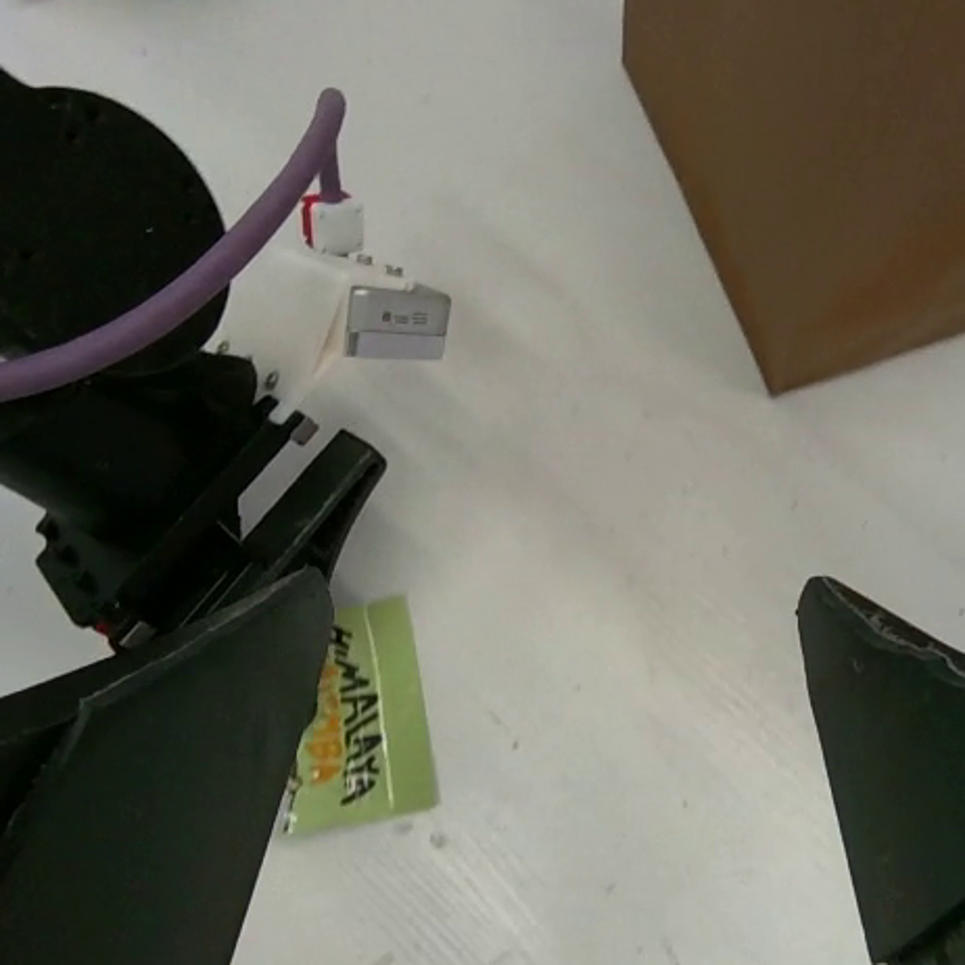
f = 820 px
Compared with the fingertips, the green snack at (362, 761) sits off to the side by 9 cm to the left.
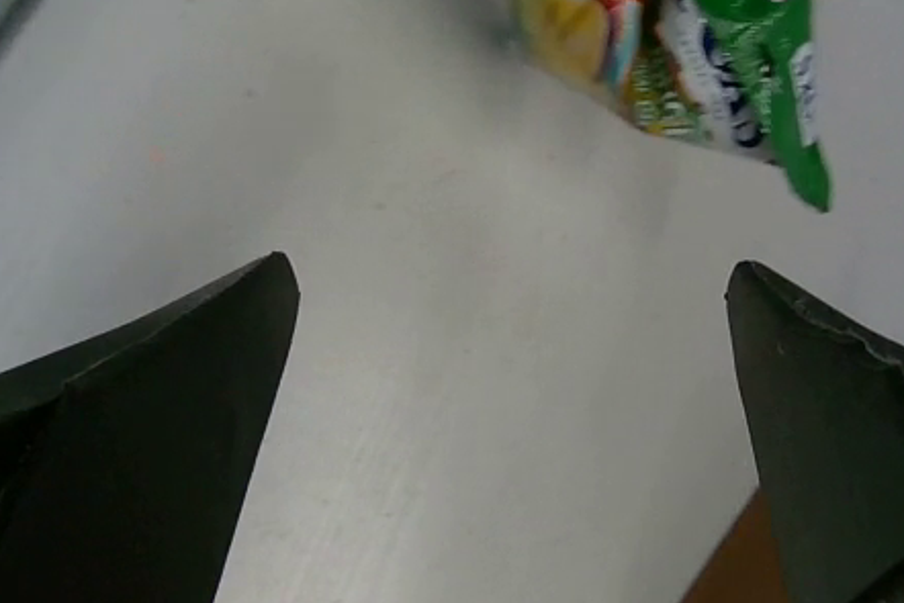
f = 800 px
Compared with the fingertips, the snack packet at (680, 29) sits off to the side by 5 cm to the right.
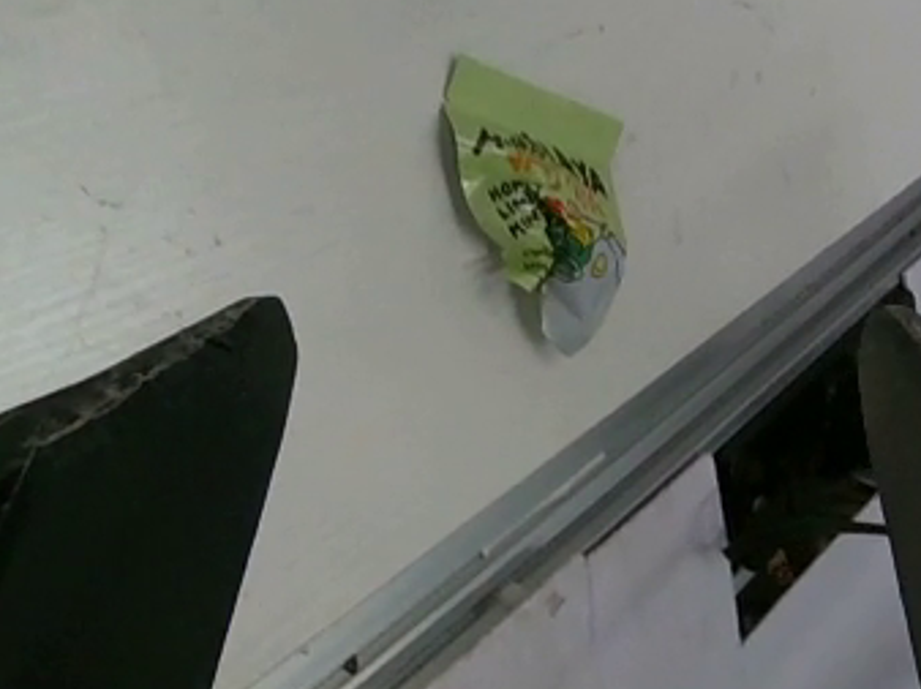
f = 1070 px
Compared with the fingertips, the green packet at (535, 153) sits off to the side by 2 cm to the left.
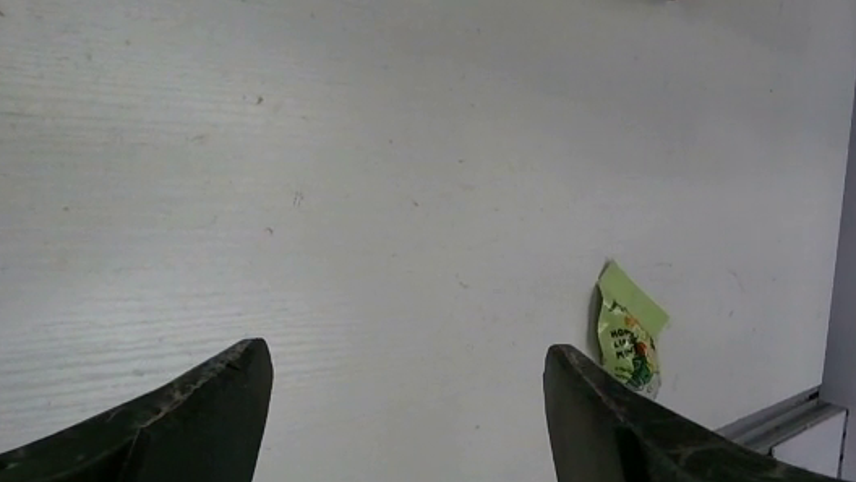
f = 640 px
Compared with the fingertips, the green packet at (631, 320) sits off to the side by 14 cm to the right.
